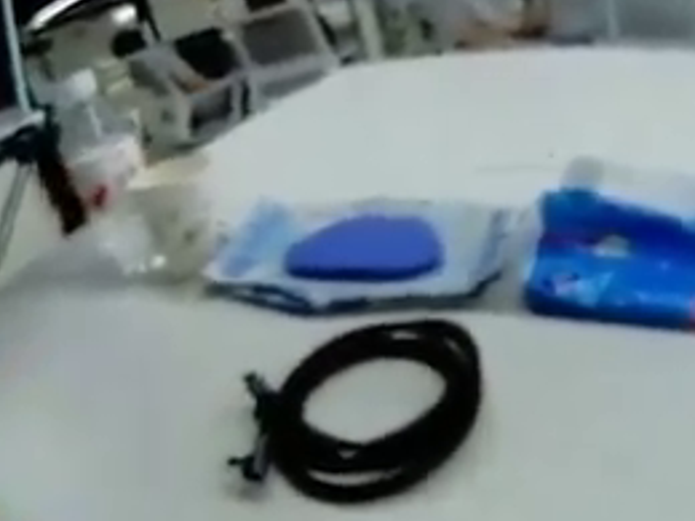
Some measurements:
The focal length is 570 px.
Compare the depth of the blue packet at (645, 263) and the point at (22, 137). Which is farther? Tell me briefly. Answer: The point at (22, 137), I'd say.
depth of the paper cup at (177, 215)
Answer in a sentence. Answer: I'd say 40.0 centimeters.
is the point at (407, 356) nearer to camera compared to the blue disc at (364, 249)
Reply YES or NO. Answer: YES
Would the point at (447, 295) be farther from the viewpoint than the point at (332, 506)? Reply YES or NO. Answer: YES
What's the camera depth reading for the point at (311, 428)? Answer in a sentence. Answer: It's about 23.7 centimeters away.
